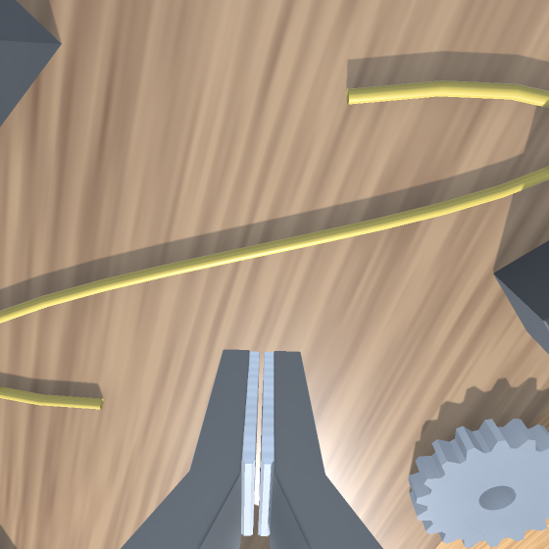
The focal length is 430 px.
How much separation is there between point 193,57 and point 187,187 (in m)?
0.031

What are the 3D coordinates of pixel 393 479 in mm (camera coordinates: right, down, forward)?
(47, 80, 170)

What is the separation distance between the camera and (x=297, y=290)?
130 mm

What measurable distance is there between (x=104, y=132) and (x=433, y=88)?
0.081 meters

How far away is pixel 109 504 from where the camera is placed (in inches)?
6.76

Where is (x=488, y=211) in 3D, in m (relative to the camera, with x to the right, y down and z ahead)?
(0.060, -0.018, 0.121)

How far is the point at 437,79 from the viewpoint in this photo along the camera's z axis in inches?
4.14

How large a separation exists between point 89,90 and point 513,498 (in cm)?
19.4

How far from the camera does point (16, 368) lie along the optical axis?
14.1cm

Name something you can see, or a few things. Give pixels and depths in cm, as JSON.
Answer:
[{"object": "gear", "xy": [478, 472], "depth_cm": 15.4}]

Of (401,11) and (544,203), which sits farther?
(544,203)

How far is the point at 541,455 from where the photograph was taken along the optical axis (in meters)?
0.151

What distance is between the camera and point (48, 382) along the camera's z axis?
0.144 meters

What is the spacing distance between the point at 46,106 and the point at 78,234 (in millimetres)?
33

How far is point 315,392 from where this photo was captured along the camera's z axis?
149mm

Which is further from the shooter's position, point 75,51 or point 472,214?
point 472,214

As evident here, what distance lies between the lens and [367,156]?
113 mm

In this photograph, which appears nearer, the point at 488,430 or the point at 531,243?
the point at 531,243
